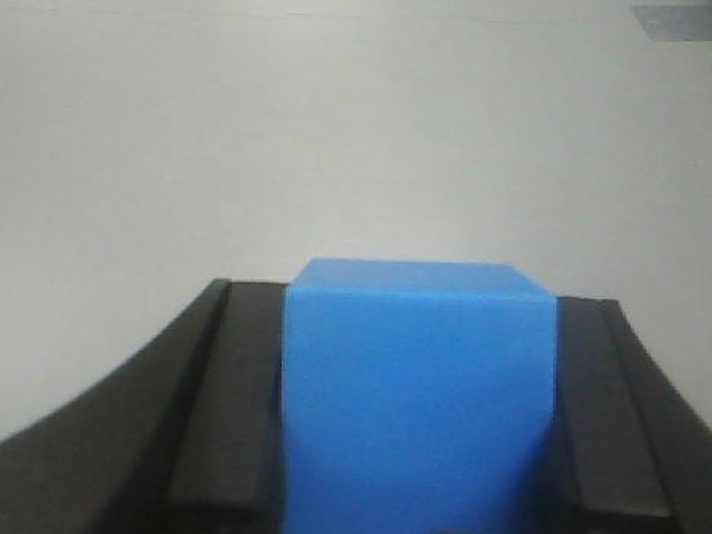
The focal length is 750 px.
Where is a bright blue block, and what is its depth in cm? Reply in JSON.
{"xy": [418, 366], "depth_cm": 9.2}
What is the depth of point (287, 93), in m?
1.54
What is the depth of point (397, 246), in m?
1.35
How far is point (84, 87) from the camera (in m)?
1.46
